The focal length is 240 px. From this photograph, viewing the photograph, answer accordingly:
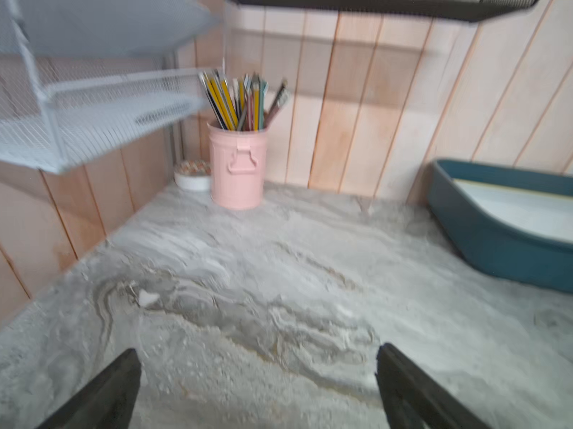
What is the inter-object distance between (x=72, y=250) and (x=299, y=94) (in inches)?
15.96

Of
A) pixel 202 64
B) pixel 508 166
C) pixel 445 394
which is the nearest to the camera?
pixel 445 394

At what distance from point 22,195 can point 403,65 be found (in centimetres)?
52.8

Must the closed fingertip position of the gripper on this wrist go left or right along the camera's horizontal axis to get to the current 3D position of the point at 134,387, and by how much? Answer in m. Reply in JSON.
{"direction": "left", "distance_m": 0.045}

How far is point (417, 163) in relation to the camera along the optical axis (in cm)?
47.4

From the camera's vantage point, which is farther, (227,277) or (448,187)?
(448,187)

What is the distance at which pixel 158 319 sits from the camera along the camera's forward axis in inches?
8.19

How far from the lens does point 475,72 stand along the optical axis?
40.8cm

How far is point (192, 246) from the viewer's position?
0.960 ft

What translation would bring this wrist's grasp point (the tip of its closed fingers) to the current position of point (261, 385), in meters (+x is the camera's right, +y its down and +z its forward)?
(-0.009, 0.070, 0.086)

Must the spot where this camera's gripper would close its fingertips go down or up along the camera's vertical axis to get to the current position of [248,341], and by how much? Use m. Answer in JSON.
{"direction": "down", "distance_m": 0.052}

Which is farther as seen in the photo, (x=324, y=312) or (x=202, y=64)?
(x=202, y=64)

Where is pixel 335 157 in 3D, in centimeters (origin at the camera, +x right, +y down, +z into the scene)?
(8.8, -10.0, 47.1)

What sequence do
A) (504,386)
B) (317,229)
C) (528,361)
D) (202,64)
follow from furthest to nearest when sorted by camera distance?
(202,64) → (317,229) → (528,361) → (504,386)

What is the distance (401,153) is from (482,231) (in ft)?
0.643

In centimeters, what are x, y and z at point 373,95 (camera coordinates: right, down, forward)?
(14.0, -18.4, 42.2)

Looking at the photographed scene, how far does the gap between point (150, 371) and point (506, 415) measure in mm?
269

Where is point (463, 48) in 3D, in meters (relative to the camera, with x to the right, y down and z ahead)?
(0.259, -0.230, 0.394)

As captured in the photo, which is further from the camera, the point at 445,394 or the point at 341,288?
the point at 341,288

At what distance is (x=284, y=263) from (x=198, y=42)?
357 mm

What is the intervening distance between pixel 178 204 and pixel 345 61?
339 mm

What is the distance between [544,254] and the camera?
287 millimetres

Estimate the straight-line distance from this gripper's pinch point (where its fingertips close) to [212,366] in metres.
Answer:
0.120

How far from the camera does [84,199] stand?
293 millimetres

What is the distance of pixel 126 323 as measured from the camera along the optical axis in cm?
20.0

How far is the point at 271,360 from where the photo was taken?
0.196 meters

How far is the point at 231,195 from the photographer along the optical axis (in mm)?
365
